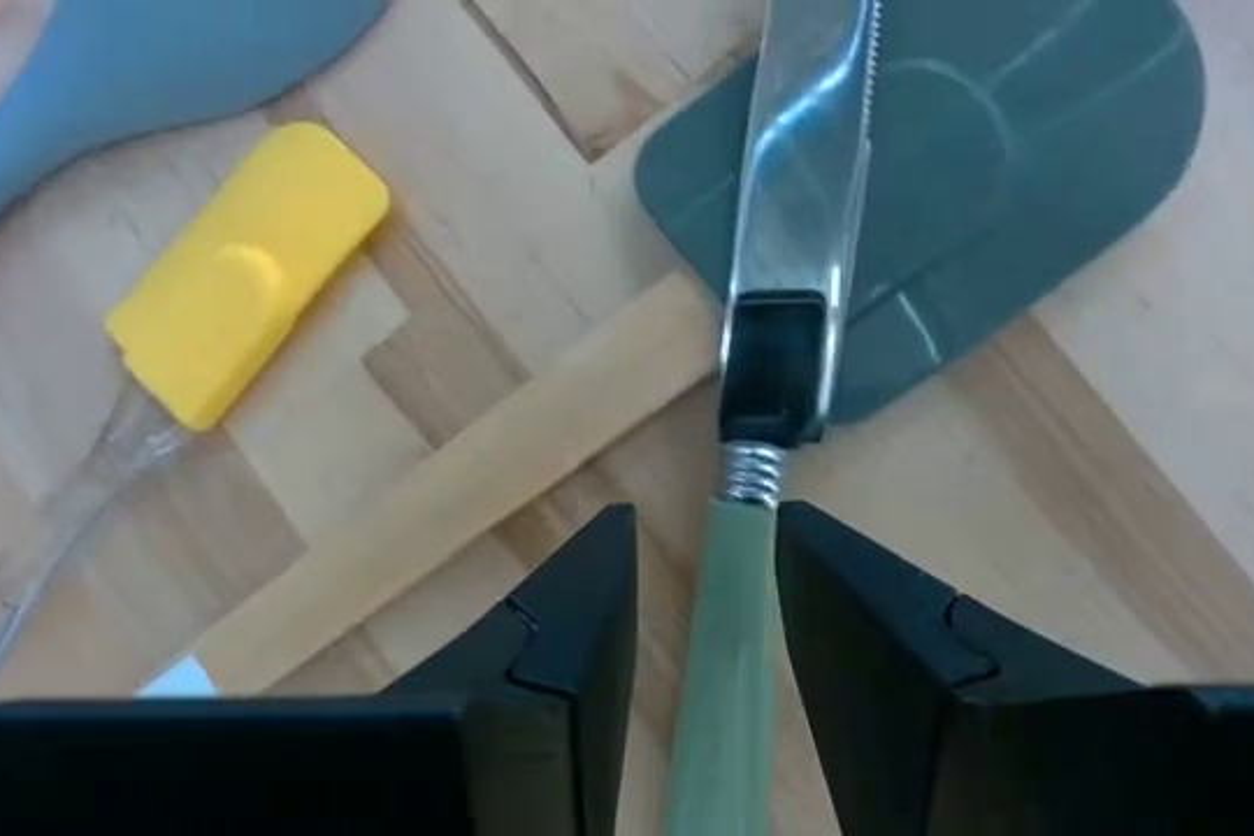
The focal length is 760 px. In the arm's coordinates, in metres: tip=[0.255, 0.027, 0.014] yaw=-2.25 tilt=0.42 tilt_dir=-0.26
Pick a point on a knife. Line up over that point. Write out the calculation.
Knife: at (774, 349)
Where the gripper would land: (727, 533)
Gap right in the image ~ 0.007 m
Gap up in the image ~ 0.029 m
Image right, in the arm's axes = (cos(yaw), sin(yaw)) = (cos(-2.25), sin(-2.25)) = (-0.628, -0.778)
Image up, in the arm's axes = (-sin(yaw), cos(yaw)) = (0.778, -0.628)
Move = gap right * image right + gap up * image up = 0.007 * (-0.628, -0.778) + 0.029 * (0.778, -0.628) = (0.018, -0.024) m
New position = tip + move = (0.255, 0.027) + (0.018, -0.024) = (0.273, 0.003) m
Distance to move = sqrt(0.018**2 + (-0.024)**2) = 0.030 m
Lined up before moving (within 0.02 m)? 0.030 >= 0.02, so no
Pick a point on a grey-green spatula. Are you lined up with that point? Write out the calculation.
Grey-green spatula: at (1002, 161)
Where the gripper would land: (727, 533)
Gap right in the image ~ 0.043 m
Gap up in the image ~ 0.059 m
Image right, in the arm's axes = (cos(yaw), sin(yaw)) = (cos(-2.25), sin(-2.25)) = (-0.628, -0.778)
Image up, in the arm's axes = (-sin(yaw), cos(yaw)) = (0.778, -0.628)
Move = gap right * image right + gap up * image up = 0.043 * (-0.628, -0.778) + 0.059 * (0.778, -0.628) = (0.019, -0.071) m
New position = tip + move = (0.255, 0.027) + (0.019, -0.071) = (0.274, -0.044) m
Distance to move = sqrt(0.019**2 + (-0.071)**2) = 0.073 m
Lined up (within 0.02 m)? 0.073 >= 0.02, so no
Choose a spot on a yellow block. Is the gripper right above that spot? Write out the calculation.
Yellow block: at (254, 265)
Where the gripper would land: (727, 533)
Gap right in the image ~ -0.088 m
Gap up in the image ~ 0.046 m
Image right, in the arm's axes = (cos(yaw), sin(yaw)) = (cos(-2.25), sin(-2.25)) = (-0.628, -0.778)
Image up, in the arm's axes = (-sin(yaw), cos(yaw)) = (0.778, -0.628)
Move = gap right * image right + gap up * image up = -0.088 * (-0.628, -0.778) + 0.046 * (0.778, -0.628) = (0.091, 0.040) m
New position = tip + move = (0.255, 0.027) + (0.091, 0.040) = (0.346, 0.067) m
Distance to move = sqrt(0.091**2 + 0.040**2) = 0.099 m
Lined up (within 0.02 m)? 0.099 >= 0.02, so no
